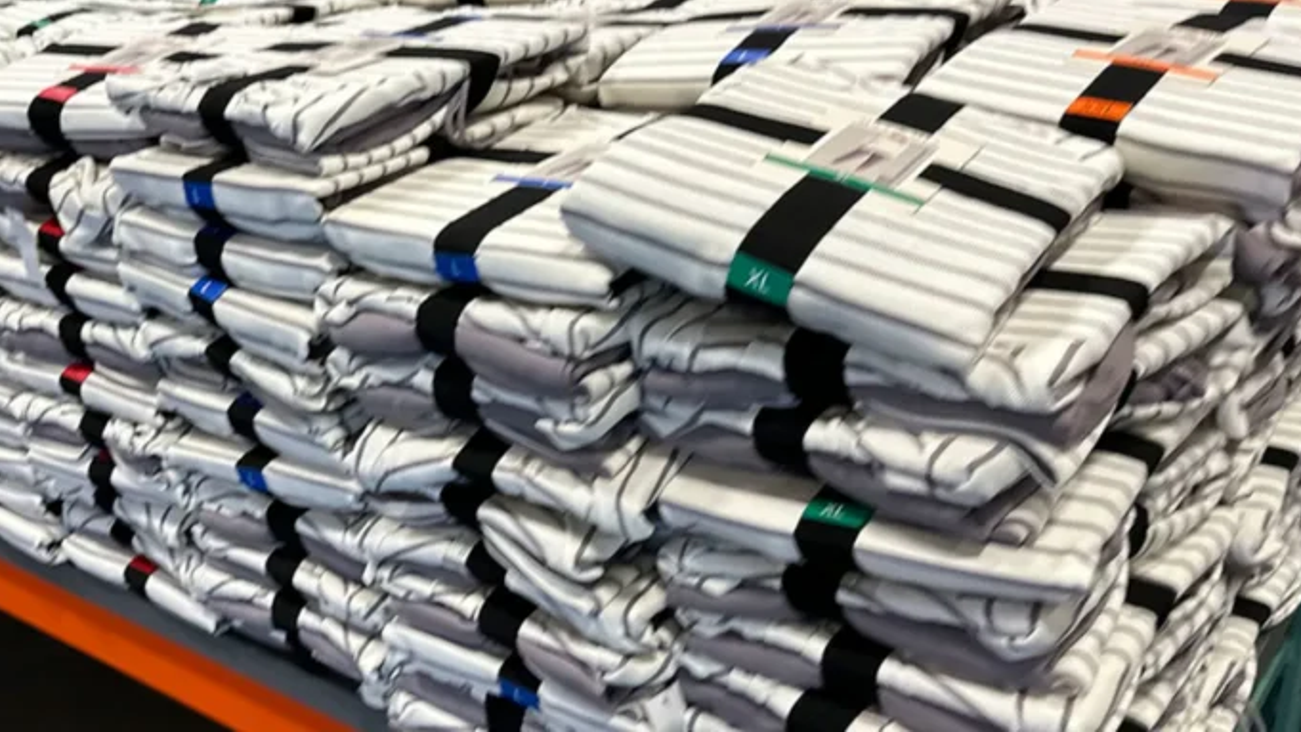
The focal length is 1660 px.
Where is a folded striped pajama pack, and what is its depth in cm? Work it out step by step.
Location: (841, 205)
Edges: (568, 190), (1087, 209)
Apparent size = sqrt((1087 - 568)^2 + (209 - 190)^2) = 519 px
Physical size ≈ 37.5 cm
Depth = focal length * physical size / apparent size = 1660 * 37.5 / 519 = 119.9 cm
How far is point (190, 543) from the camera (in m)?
1.564
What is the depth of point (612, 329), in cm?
122.4
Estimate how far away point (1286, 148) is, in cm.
124.5
